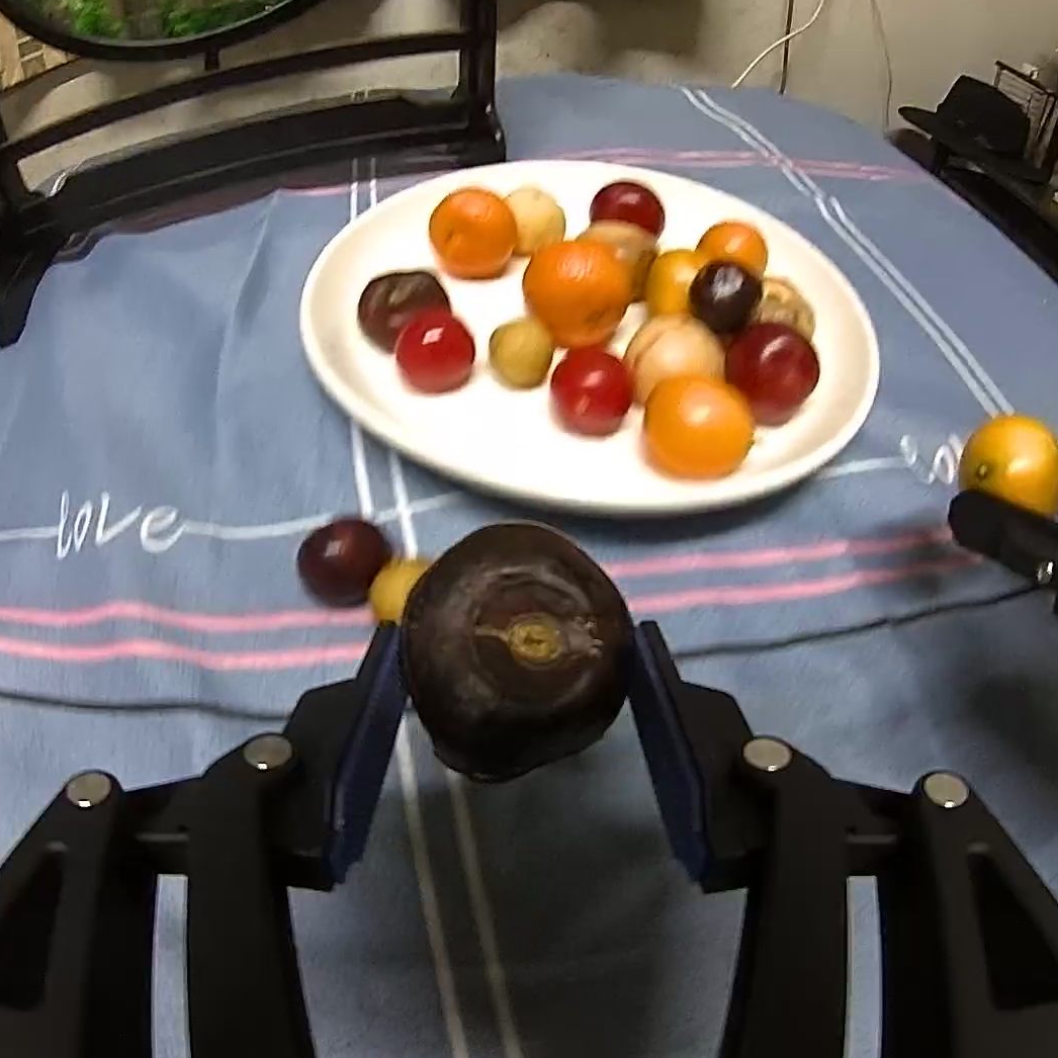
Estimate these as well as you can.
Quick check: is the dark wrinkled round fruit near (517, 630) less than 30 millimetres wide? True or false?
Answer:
False
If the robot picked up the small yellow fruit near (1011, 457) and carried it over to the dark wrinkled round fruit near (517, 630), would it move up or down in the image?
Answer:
Down
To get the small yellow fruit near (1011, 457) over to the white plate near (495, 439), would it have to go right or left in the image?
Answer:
Left
